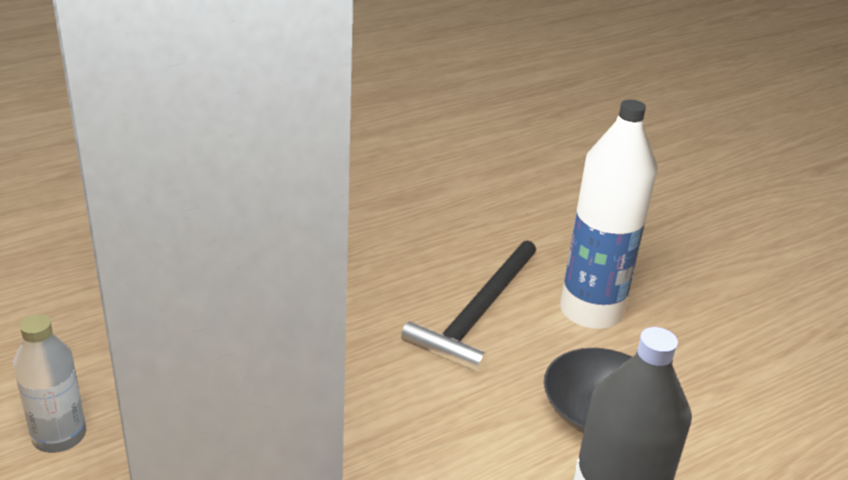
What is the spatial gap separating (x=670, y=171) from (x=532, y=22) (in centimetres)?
64.3

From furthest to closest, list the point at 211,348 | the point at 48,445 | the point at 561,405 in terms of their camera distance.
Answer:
the point at 561,405, the point at 48,445, the point at 211,348

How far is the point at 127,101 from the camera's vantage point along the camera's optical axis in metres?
0.647

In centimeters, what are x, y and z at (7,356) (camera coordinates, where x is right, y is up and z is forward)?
(-50.9, -14.2, 120.3)

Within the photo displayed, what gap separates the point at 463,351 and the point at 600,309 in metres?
0.203

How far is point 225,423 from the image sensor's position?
0.827 meters

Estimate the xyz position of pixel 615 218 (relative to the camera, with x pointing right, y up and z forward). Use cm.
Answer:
(23.7, 2.7, 121.5)

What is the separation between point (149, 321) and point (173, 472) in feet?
0.558

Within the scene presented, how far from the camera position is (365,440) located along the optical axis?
1.126 metres

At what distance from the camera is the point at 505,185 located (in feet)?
5.254

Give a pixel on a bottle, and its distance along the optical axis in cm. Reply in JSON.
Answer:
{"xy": [609, 221], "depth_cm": 121.9}

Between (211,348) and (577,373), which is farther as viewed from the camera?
(577,373)

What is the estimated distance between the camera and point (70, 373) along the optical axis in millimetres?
1046

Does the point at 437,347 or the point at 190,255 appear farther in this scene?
the point at 437,347

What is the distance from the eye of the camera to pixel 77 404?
107.4cm

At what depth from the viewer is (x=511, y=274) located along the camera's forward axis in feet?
4.495

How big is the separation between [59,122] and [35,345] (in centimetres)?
76.7

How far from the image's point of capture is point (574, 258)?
1283mm
